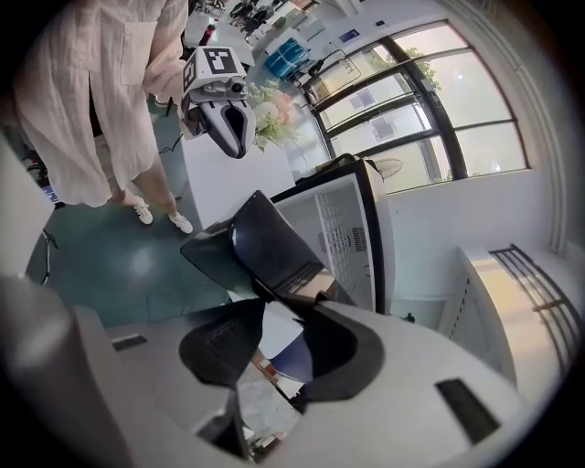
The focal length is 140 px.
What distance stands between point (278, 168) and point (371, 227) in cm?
65.6

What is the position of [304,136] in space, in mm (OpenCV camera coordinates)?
(397, -1926, 2425)

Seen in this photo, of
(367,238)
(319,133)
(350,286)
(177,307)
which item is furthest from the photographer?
(319,133)

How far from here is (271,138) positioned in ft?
1.29

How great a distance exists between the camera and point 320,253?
0.59 meters

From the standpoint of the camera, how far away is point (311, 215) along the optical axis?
1.809 feet

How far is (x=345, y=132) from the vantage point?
2584 mm

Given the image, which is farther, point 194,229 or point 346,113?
point 346,113

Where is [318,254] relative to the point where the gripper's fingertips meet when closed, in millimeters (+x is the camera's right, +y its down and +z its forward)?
(154, 45, 486)

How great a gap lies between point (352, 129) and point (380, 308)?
3.56 m

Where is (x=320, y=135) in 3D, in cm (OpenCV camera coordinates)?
(83.7, -229.5, 281.9)

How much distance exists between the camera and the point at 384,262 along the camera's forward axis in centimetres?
23.5

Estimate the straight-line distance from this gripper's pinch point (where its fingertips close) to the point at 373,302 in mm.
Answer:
275

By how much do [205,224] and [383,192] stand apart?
624 mm

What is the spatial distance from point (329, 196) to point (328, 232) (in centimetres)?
11.1

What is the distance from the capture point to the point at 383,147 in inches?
86.42

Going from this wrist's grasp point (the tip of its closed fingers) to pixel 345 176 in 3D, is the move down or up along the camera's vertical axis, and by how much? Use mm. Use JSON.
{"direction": "up", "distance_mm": 160}

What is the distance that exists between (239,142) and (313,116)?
12.713 ft

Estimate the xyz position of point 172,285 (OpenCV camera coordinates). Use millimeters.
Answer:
(-889, 421, 865)

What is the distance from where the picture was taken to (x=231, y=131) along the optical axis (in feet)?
0.54

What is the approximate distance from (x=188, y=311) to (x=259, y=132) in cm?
133.6

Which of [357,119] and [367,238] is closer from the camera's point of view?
[367,238]

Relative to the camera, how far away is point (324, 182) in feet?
0.91

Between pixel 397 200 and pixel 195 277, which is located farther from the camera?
pixel 397 200

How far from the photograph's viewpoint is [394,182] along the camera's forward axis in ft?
7.46

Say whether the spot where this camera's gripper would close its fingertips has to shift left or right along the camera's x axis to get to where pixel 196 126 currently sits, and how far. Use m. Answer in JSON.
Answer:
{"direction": "left", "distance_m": 0.147}

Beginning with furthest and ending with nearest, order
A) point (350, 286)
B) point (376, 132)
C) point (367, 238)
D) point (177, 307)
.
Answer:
point (376, 132), point (177, 307), point (350, 286), point (367, 238)
